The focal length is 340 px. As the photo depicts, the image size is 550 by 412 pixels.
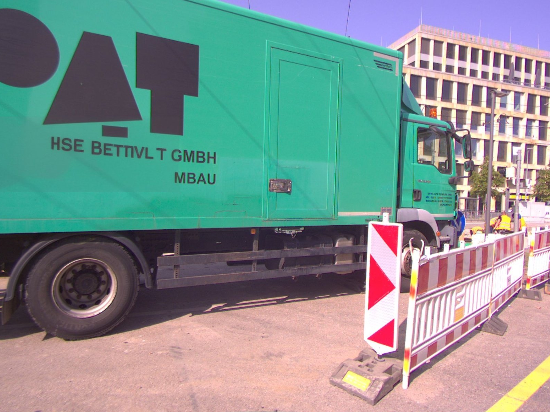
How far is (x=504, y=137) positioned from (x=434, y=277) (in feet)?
200

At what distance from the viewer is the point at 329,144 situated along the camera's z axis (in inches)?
182

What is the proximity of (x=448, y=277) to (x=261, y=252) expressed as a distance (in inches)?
98.0

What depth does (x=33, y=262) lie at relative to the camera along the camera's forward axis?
10.6 feet

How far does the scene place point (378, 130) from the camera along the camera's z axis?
503 centimetres

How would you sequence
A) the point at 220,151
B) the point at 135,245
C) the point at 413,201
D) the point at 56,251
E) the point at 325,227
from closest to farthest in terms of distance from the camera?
the point at 56,251, the point at 220,151, the point at 135,245, the point at 325,227, the point at 413,201

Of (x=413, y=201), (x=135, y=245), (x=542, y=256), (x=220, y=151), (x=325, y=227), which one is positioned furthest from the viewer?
(x=542, y=256)

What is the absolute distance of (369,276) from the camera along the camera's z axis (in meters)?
2.99

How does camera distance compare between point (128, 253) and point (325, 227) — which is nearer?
point (128, 253)

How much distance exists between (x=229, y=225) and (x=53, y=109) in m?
2.08

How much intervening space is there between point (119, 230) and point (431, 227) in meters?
4.88

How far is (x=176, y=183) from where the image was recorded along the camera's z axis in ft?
12.1

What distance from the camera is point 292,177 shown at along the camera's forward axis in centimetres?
433

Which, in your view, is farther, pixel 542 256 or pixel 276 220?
pixel 542 256

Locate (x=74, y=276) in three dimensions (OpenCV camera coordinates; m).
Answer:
(-2.15, 0.73, 3.54)

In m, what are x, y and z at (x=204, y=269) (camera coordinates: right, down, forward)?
(-0.81, 0.70, 3.87)

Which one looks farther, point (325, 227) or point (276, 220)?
point (325, 227)

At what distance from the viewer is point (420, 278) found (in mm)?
2795

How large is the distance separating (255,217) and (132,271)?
4.96 ft

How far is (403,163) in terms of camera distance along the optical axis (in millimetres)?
5492

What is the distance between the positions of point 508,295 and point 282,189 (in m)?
3.80

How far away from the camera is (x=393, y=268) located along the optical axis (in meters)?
3.02

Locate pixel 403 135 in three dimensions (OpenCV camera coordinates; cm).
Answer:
(205, -108, 550)
